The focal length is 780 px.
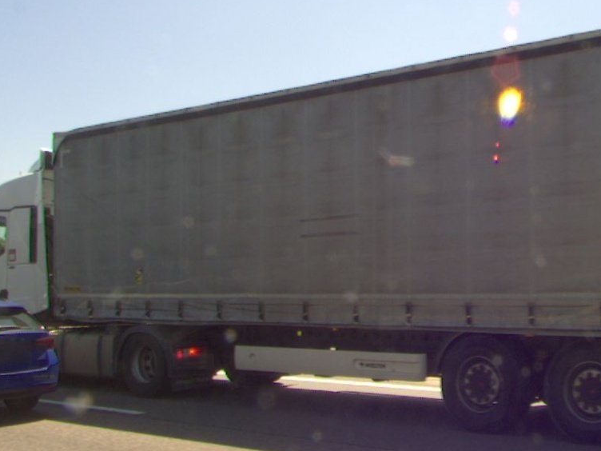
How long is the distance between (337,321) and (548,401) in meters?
2.93

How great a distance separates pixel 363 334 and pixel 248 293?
1661 mm

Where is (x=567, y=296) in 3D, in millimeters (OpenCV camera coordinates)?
(2610, 654, 7373)

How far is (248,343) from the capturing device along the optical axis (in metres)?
11.1

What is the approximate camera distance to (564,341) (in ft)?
25.6

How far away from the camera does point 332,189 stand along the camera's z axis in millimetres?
9686

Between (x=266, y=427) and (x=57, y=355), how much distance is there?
112 inches

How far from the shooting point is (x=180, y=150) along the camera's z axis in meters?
11.7

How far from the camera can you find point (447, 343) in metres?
10.6

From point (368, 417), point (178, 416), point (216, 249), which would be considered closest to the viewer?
point (368, 417)

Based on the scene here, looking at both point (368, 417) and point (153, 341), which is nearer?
point (368, 417)

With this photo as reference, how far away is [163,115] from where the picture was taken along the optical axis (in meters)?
12.1

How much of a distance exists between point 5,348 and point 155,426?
190cm

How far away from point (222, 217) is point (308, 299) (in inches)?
74.0

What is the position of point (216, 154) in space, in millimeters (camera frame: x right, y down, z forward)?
(-1059, -903, 11162)

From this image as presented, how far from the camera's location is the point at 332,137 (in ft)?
31.9

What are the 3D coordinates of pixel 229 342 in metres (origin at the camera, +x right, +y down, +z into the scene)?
(-1.01, 1.68, 12.04)

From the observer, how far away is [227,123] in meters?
11.1

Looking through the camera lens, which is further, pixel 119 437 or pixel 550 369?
pixel 119 437

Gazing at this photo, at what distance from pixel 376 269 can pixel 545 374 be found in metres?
2.28

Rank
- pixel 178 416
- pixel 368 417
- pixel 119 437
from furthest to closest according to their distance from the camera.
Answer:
pixel 178 416 > pixel 368 417 > pixel 119 437

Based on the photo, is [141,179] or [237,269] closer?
[237,269]

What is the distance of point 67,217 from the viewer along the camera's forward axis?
13.6m
